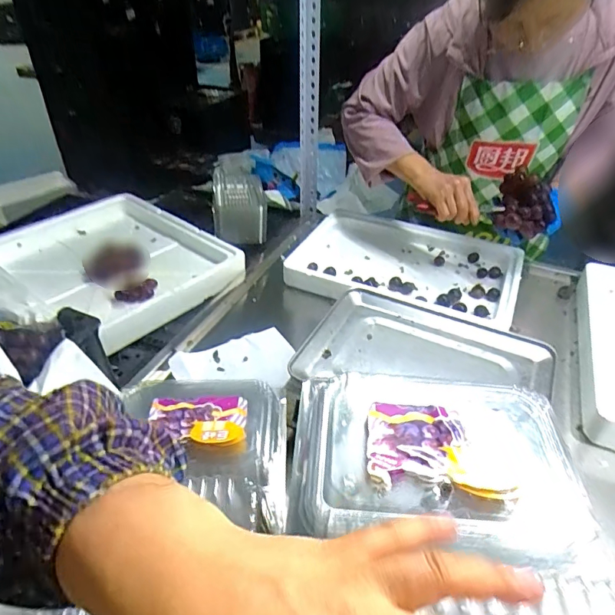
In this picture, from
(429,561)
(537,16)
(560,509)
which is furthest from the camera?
(537,16)

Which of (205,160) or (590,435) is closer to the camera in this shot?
(590,435)

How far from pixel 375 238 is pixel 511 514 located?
82.1 cm

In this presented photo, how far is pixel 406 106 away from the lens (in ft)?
2.980

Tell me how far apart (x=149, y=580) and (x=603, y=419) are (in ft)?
2.231

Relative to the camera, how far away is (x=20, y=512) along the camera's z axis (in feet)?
0.668

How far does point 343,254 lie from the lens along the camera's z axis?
40.07 inches

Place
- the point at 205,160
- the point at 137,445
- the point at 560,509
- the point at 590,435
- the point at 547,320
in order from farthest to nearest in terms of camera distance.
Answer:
the point at 205,160 → the point at 547,320 → the point at 590,435 → the point at 560,509 → the point at 137,445

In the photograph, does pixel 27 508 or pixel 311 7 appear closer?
pixel 27 508

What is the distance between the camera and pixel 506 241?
1042 millimetres

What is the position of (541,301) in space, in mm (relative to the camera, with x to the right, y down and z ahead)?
(486, -12, 964)

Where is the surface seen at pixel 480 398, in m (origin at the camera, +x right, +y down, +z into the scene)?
(0.136, 0.071, 0.364)

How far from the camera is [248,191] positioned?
1.147 metres

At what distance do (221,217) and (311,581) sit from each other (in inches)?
37.23

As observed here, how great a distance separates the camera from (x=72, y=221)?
1.028 metres

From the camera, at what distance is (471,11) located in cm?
77.5

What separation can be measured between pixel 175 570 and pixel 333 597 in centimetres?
6.2

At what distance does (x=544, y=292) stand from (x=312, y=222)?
549 mm

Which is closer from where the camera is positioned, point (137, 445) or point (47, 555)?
point (47, 555)

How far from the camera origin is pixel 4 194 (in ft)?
7.196

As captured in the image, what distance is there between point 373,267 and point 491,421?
663mm

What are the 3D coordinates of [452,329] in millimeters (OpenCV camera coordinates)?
(225, 34, 723)

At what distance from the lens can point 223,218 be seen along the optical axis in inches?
41.63
